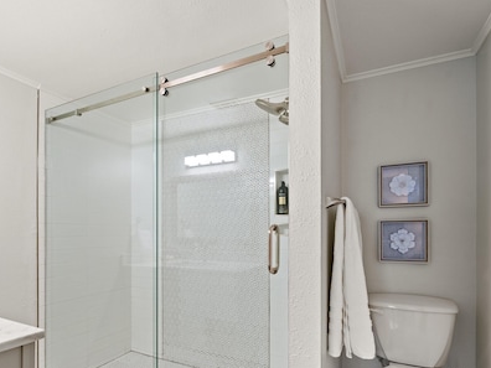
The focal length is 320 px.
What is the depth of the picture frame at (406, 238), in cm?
196.4
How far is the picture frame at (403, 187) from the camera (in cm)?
196.2
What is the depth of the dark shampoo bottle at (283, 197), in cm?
175.3
